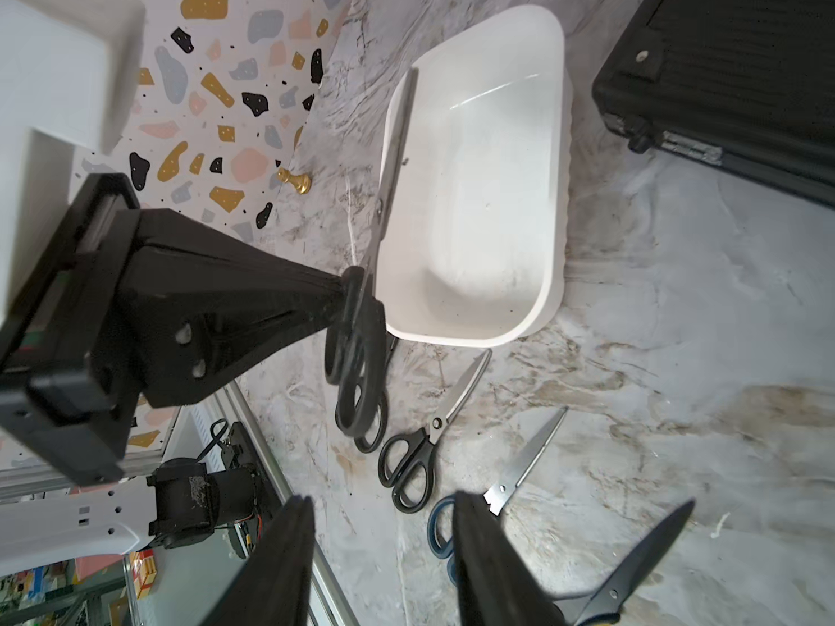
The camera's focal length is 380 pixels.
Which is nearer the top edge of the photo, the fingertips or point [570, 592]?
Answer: The fingertips
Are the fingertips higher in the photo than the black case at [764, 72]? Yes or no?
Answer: No
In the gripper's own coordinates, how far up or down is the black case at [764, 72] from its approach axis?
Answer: 10 cm up
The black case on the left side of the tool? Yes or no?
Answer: No
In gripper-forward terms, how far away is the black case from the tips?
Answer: Approx. 16 cm
